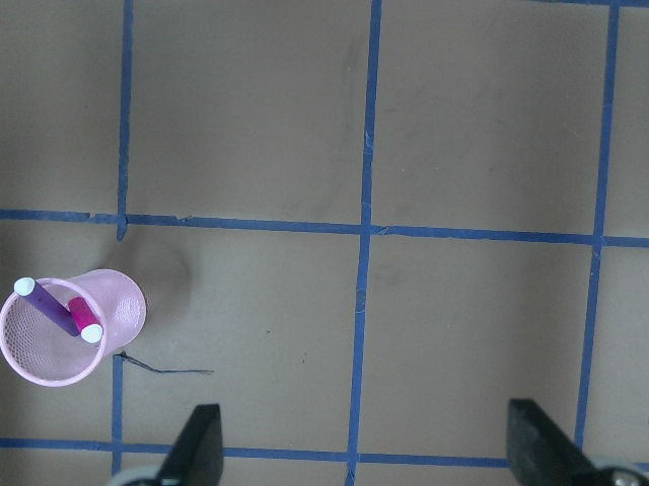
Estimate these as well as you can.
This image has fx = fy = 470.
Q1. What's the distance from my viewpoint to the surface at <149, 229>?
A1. 48.2cm

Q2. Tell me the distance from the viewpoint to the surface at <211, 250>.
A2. 48.4cm

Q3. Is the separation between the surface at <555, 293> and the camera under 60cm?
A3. yes

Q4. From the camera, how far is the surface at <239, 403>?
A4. 49.5cm

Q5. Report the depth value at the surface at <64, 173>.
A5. 47.8cm

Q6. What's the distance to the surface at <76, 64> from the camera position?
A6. 47.0cm

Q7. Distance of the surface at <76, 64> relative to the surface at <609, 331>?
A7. 61.1cm

